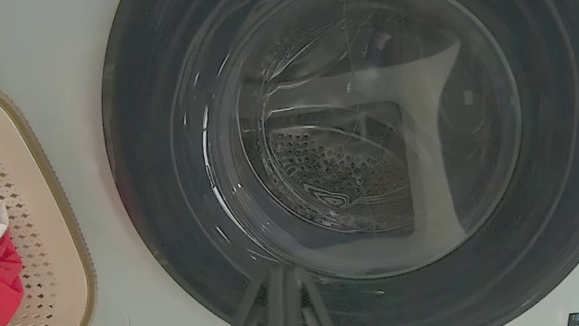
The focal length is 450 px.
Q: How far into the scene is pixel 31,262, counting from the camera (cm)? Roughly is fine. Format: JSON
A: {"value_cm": 49}
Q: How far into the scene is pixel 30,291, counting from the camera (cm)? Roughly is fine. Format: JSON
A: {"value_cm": 47}
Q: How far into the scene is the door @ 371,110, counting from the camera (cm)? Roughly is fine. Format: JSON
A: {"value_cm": 47}
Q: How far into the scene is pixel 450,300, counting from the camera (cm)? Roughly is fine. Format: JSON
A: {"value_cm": 45}
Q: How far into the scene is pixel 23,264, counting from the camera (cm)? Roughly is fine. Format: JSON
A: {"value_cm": 48}
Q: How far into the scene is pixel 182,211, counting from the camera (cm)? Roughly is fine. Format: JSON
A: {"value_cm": 46}
